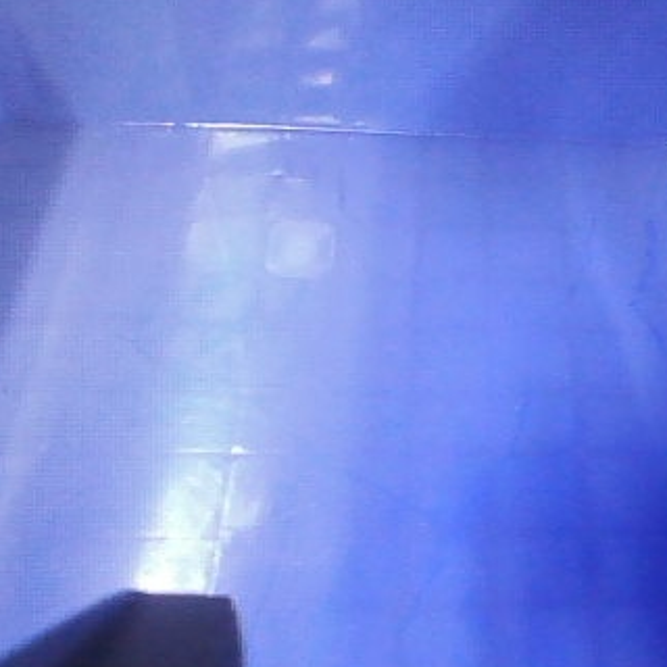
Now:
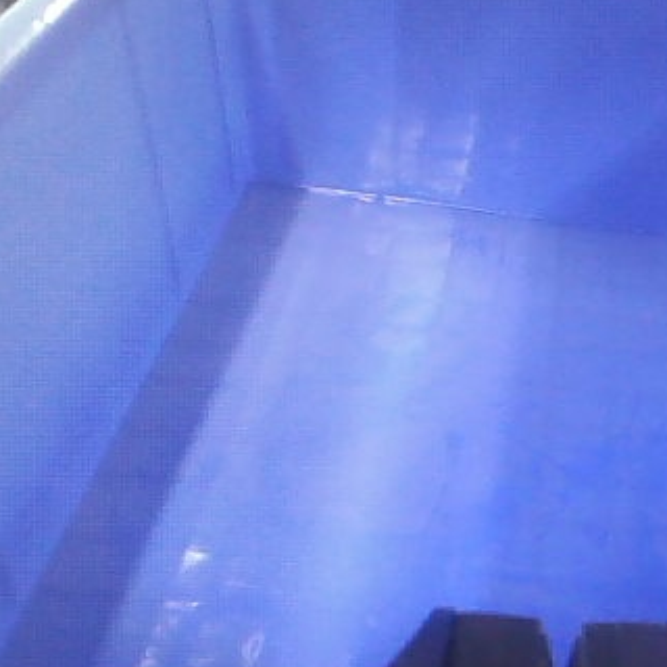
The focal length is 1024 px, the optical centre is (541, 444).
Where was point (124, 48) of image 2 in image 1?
out of view
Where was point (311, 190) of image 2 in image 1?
[84, 128]
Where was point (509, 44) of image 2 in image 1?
out of view
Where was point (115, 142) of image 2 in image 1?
out of view
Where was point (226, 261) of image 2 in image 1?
out of view
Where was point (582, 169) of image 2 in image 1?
[435, 68]
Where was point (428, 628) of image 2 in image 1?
on the gripper
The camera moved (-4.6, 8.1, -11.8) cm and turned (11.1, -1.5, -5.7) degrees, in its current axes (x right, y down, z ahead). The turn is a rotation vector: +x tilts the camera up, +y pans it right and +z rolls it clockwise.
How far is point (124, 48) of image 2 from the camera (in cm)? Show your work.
In image 1: out of view, so can't triangulate
Depth by eye ≈ 41.7 cm
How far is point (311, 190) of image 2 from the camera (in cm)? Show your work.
In image 1: (84, 128)
Lens distortion: small
With the camera's turn undone = (84, 128) rotated by (-11.1, 1.5, 5.7) degrees = (157, 298)
Disparity in x = 157 - 311 = -154 px
Pixels from centre = 157 - 541 = -384 px
Depth = (focal length * move right - pixels from centre * move ahead) / disparity = (1024 * (-4.6) - (-384) * (-11.8)) / (-154) = (-4710.4 - 4531.2) / (-154) = -9241.6 / (-154) = 60.0 cm
